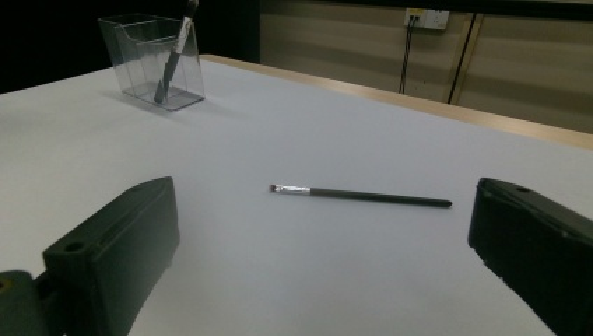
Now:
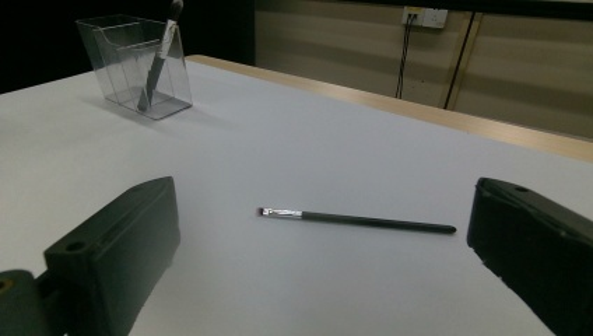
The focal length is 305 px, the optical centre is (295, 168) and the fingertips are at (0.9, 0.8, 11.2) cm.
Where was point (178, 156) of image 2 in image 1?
[193, 142]
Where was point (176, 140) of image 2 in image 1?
[191, 129]
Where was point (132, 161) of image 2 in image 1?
[150, 147]
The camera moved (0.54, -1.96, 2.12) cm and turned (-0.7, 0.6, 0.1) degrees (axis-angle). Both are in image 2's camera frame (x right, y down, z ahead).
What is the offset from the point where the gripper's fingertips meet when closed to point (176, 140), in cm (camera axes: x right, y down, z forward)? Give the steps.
Same point in image 1: (191, 129)
Lens distortion: small
With the camera's turn undone = (191, 129) rotated by (0.7, -0.6, -0.1) degrees = (187, 125)
Disparity in y = 125 - 140 = -15 px
Pixels from centre = 125 - 168 = -43 px
Depth = (focal length × move down - pixels from centre × move ahead) / disparity = (305 × (-1.96) - (-43) × 2.12) / (-15) = (-597.8 - (-91.16)) / (-15) = -506.64 / (-15) = 33.8 cm
Right of the camera = (x - centre x) × depth / focal length = (176 - 295) × 33.8 / 305 = -13.2 cm
Down from the camera = (y - centre y) × depth / focal length = (140 - 168) × 33.8 / 305 = -3.1 cm
Offset = (right, down, depth) - fingertips = (-13.2, -3.1, 33.8) - (0.9, 0.8, 11.2) = (-14.1, -3.9, 22.6) cm
Between the fingers? no
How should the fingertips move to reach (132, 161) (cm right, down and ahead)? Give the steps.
Same point in image 1: (150, 147)
Lens distortion: small
With the camera's turn undone = (150, 147) rotated by (0.7, -0.6, -0.1) degrees = (146, 143)
Disparity in y = 143 - 161 = -18 px
Pixels from centre = 143 - 168 = -25 px
Depth = (focal length × move down - pixels from centre × move ahead) / disparity = (305 × (-1.96) - (-25) × 2.12) / (-18) = (-597.8 - (-53)) / (-18) = -544.8 / (-18) = 30.3 cm
Right of the camera = (x - centre x) × depth / focal length = (132 - 295) × 30.3 / 305 = -16.2 cm
Down from the camera = (y - centre y) × depth / focal length = (161 - 168) × 30.3 / 305 = -0.7 cm
Offset = (right, down, depth) - fingertips = (-16.2, -0.7, 30.3) - (0.9, 0.8, 11.2) = (-17.1, -1.5, 19.1) cm
Between the fingers? no
